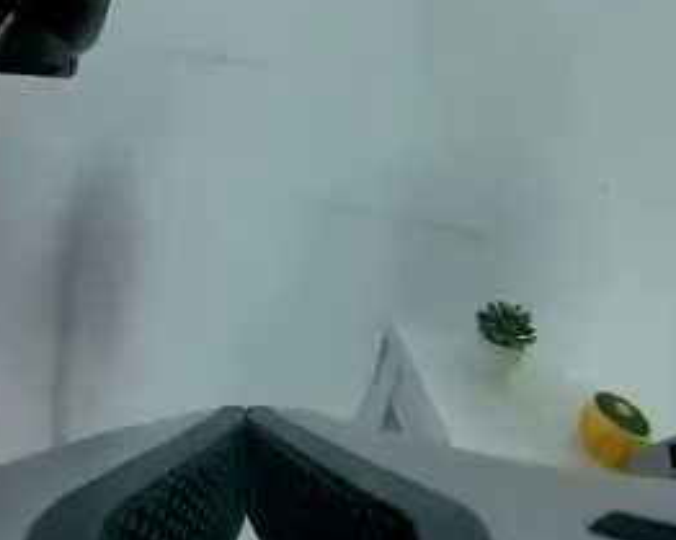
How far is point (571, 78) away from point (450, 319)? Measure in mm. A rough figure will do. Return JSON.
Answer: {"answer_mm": 358}
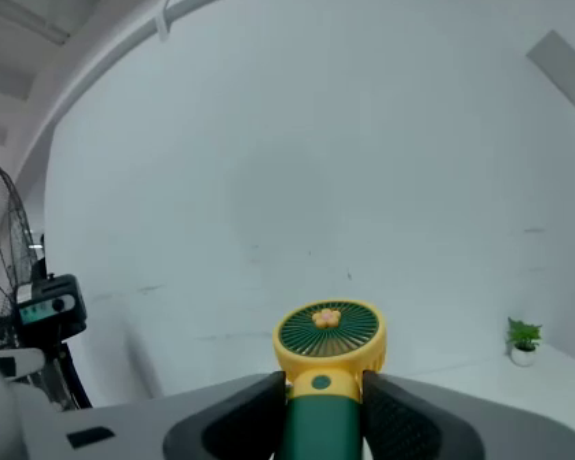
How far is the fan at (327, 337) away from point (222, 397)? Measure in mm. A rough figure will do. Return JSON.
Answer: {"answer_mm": 61}
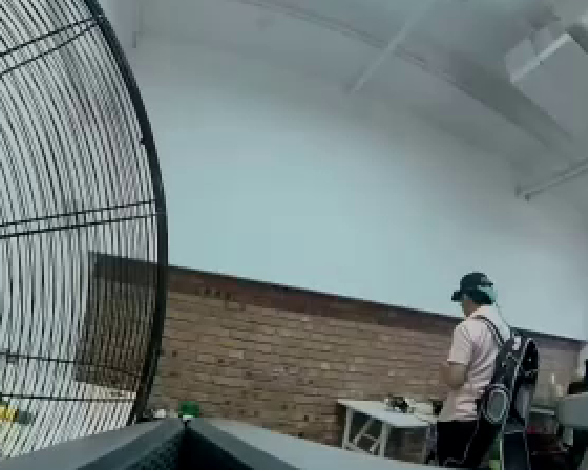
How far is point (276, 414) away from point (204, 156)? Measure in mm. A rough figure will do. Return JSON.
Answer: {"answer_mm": 1640}
